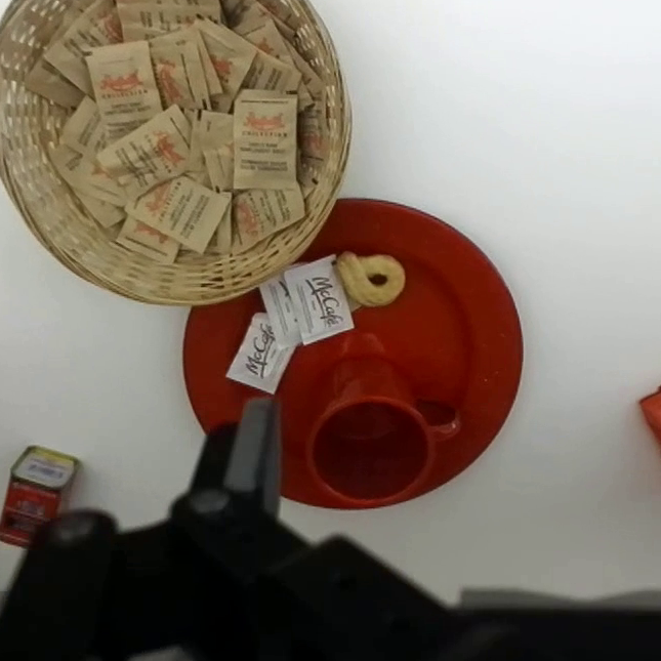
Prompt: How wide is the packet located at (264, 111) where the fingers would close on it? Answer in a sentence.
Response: The span of the packet located at (264, 111) from edge to edge is 4.1 centimetres.

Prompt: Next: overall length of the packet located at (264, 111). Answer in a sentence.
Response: The object referred to as the packet located at (264, 111) is roughly 6.1 centimetres long.

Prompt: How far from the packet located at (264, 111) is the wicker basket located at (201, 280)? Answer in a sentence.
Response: Taking depth into account, the wicker basket located at (201, 280) and the packet located at (264, 111) are 12.0 centimetres apart.

